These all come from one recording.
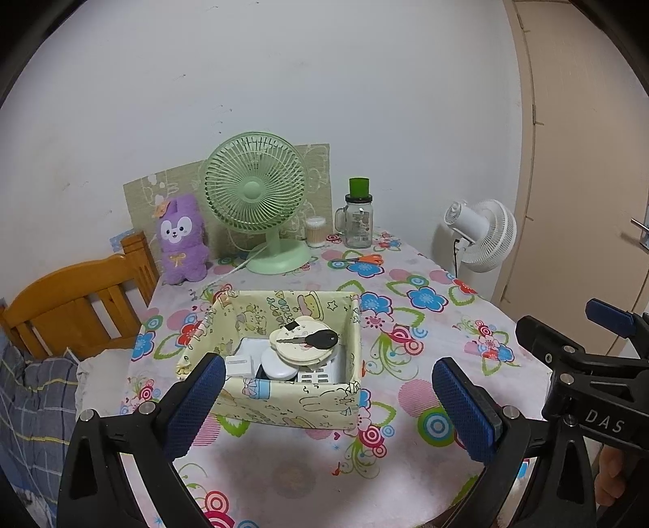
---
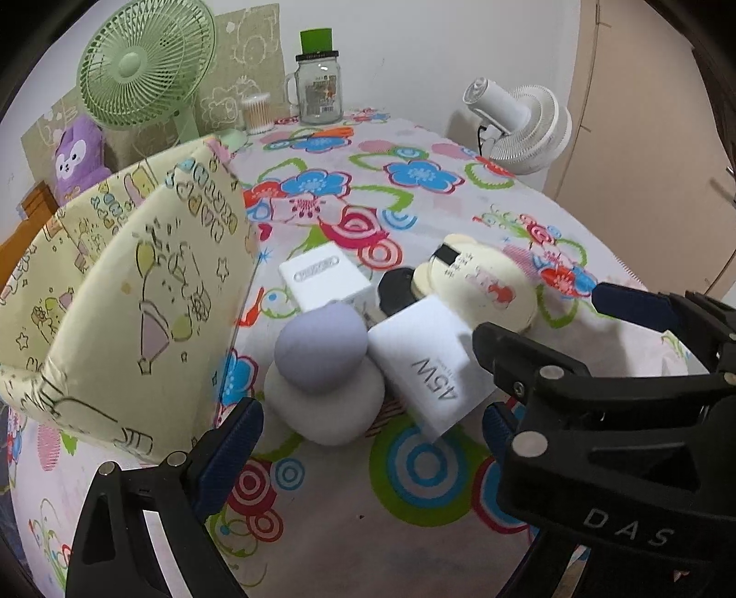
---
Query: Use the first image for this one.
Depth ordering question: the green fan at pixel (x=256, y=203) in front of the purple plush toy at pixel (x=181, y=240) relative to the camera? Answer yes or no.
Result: yes
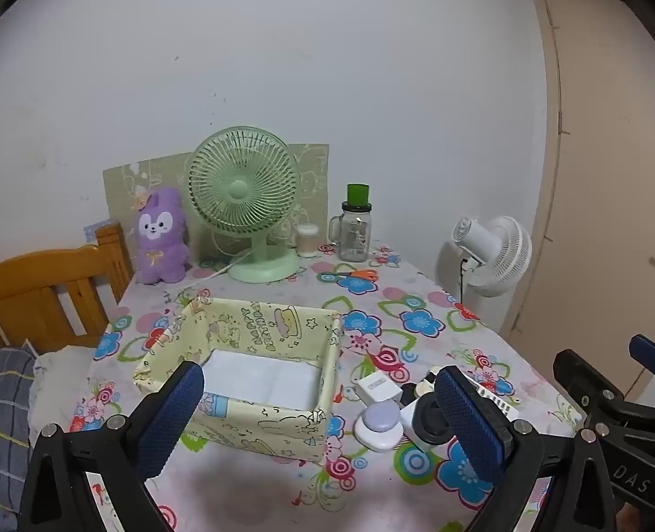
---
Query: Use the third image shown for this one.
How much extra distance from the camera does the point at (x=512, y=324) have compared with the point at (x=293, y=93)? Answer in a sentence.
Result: The camera's distance to the point at (x=512, y=324) is greater than its distance to the point at (x=293, y=93) by 64.1cm.
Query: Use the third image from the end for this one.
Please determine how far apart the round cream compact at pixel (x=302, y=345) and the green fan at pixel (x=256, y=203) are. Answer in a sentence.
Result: Going straight from the round cream compact at pixel (x=302, y=345) to the green fan at pixel (x=256, y=203) covers 29.3cm.
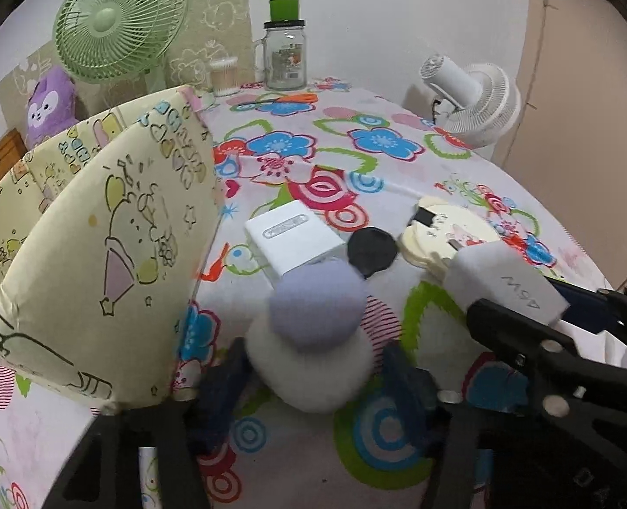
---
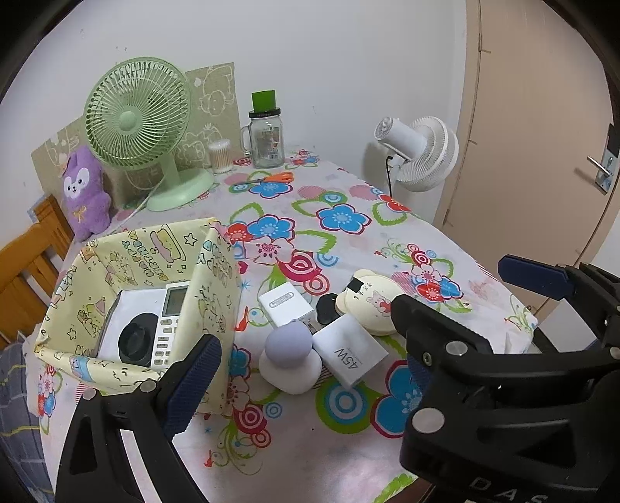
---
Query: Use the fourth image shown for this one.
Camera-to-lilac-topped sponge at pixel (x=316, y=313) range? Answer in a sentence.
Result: From the lens, the lilac-topped sponge at pixel (x=316, y=313) is about 9.4cm away.
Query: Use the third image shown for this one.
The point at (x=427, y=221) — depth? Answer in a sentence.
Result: From the look of it, the point at (x=427, y=221) is 88.6cm from the camera.
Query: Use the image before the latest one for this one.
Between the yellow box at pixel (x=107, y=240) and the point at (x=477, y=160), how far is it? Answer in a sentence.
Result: The distance separating the point at (x=477, y=160) and the yellow box at pixel (x=107, y=240) is roughly 33.9cm.
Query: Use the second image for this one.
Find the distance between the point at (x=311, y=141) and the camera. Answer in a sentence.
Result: The point at (x=311, y=141) has a depth from the camera of 34.0cm.
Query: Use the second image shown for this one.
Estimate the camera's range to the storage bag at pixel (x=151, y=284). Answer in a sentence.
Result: The depth of the storage bag at pixel (x=151, y=284) is 7.7cm.
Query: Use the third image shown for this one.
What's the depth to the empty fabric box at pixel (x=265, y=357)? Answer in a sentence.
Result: From the look of it, the empty fabric box at pixel (x=265, y=357) is 36.7cm from the camera.
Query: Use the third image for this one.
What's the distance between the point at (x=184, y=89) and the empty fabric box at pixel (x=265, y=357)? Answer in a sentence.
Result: Going straight from the point at (x=184, y=89) to the empty fabric box at pixel (x=265, y=357) covers 62.2cm.
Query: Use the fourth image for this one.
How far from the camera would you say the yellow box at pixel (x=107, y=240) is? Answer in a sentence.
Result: The camera depth at the yellow box at pixel (x=107, y=240) is 6.6cm.
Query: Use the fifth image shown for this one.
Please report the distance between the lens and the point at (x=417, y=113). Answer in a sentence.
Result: The point at (x=417, y=113) has a depth from the camera of 75.9cm.
